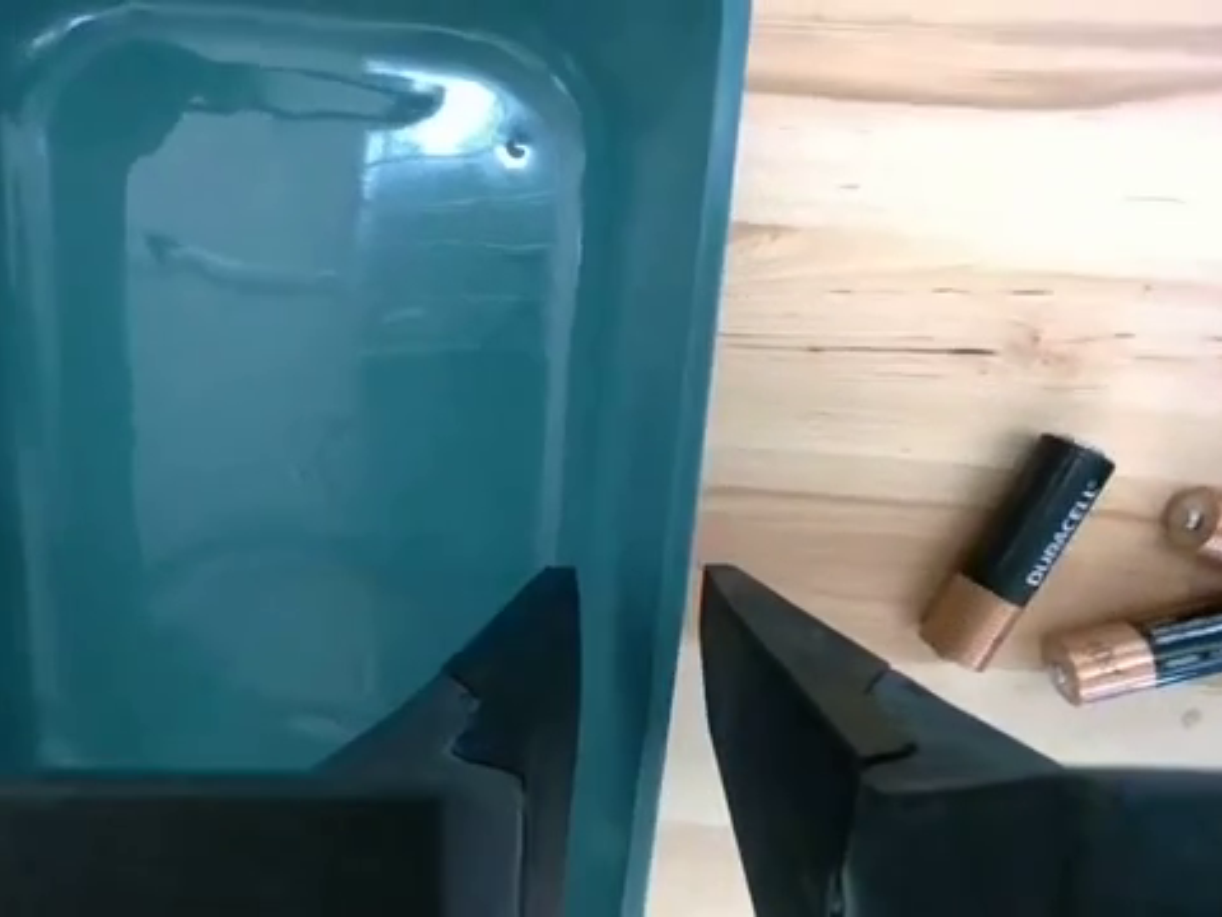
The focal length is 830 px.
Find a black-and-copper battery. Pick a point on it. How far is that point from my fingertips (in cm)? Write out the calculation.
Where the fingertips would meet: pixel (633, 606), depth ≈ 10.9 cm
Black-and-copper battery: pixel (971, 615), depth ≈ 16.1 cm
Ahead = object depth - fingertip depth = 16.1 - 10.9 = 5.2 cm
Right of the fingertips ≈ 7.1 cm
Down from the fingertips ≈ 1.1 cm
Distance = √(ahead² + right² + down²) = √(5.2² + 7.1² + 1.1²) = 8.9 cm
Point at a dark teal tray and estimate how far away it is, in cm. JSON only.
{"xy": [230, 281], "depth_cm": 16.2}
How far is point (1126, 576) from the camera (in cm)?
17.0
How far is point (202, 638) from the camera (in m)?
0.18
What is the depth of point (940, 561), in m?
0.17
